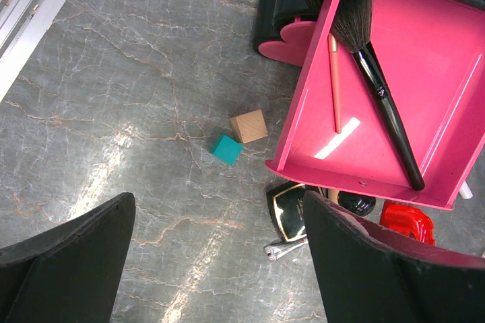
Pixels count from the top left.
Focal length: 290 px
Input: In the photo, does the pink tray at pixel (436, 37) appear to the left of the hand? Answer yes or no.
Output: No
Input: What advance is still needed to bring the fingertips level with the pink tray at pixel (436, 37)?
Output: 14.4cm
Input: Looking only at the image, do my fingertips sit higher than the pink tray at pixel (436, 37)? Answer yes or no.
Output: No
